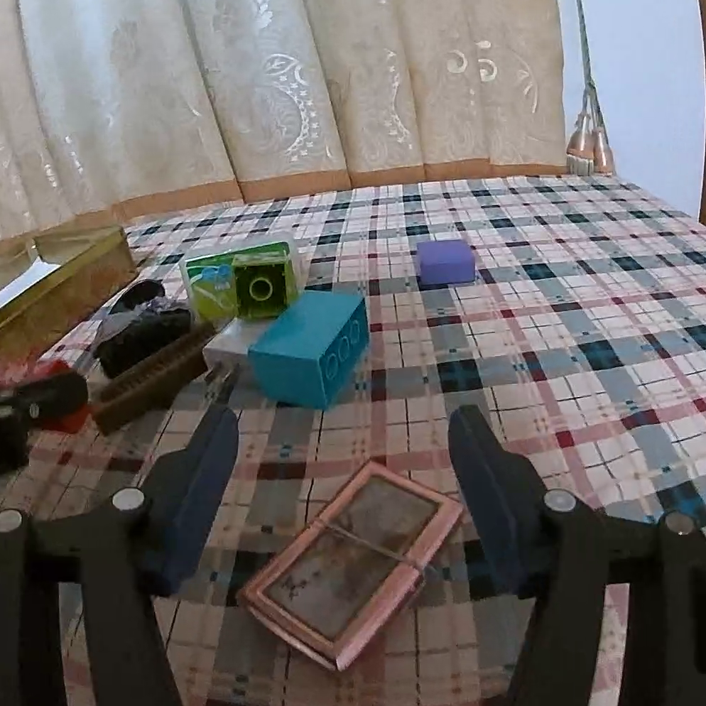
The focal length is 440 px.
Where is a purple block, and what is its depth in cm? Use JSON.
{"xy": [447, 263], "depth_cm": 30.0}
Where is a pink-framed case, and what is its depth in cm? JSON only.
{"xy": [354, 561], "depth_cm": 11.8}
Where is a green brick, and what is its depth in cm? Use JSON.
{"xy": [265, 291], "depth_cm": 24.8}
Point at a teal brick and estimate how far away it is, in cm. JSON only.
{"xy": [312, 359], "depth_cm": 19.8}
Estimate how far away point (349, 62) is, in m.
0.48
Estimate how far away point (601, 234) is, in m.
0.35
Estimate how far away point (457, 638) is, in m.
0.10
